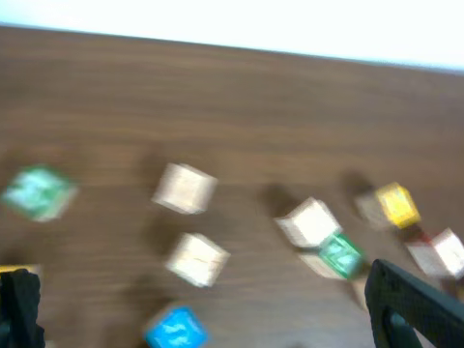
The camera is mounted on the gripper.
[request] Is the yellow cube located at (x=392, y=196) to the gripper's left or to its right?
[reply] Right
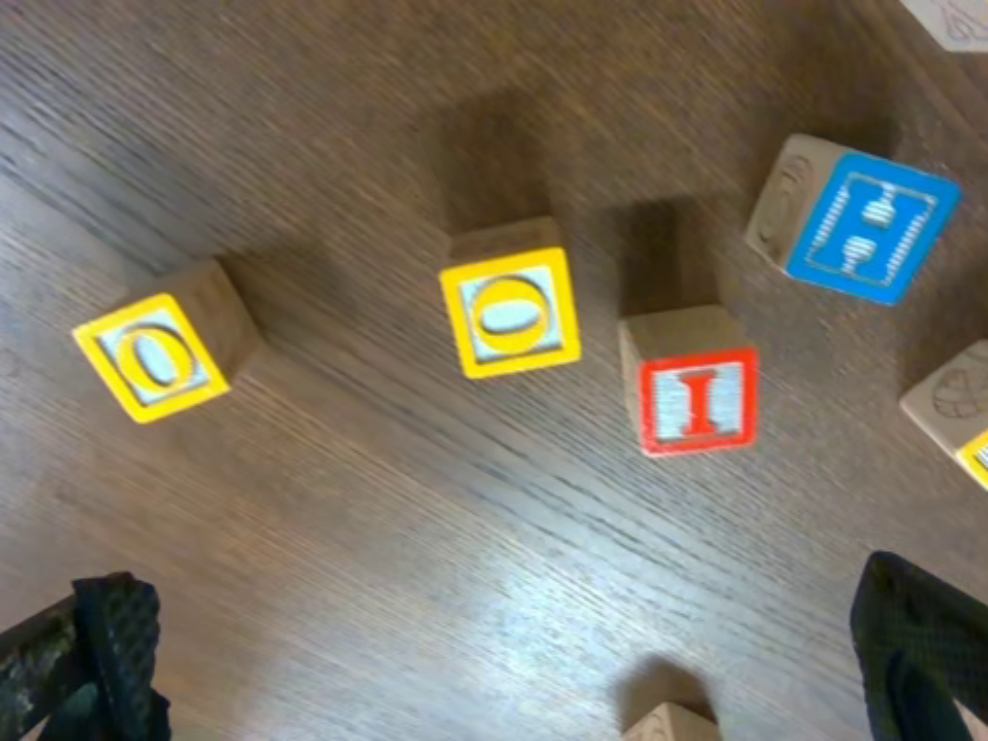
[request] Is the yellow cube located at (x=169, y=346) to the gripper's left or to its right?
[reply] Left
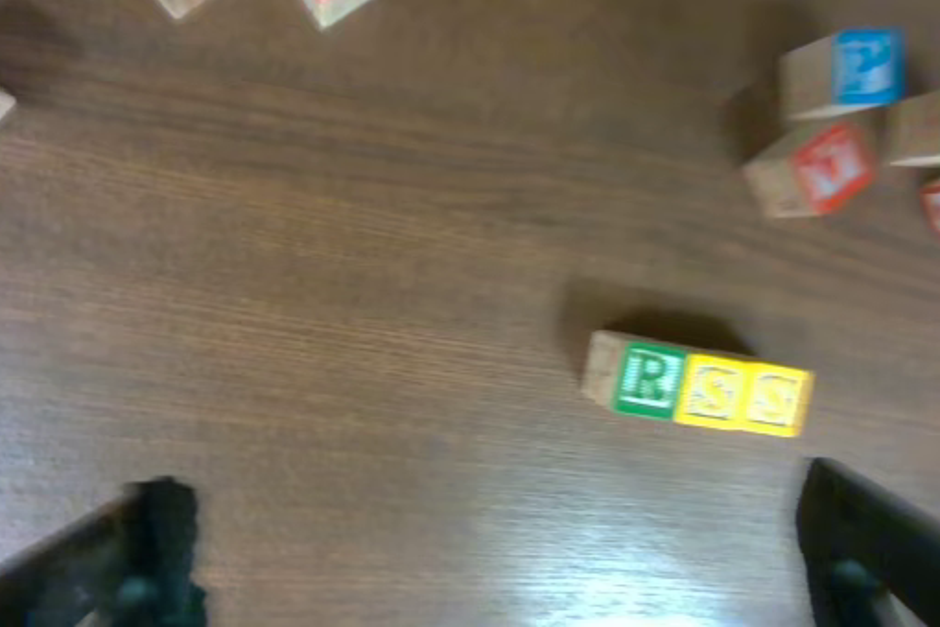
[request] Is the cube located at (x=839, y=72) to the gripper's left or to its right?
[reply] Right
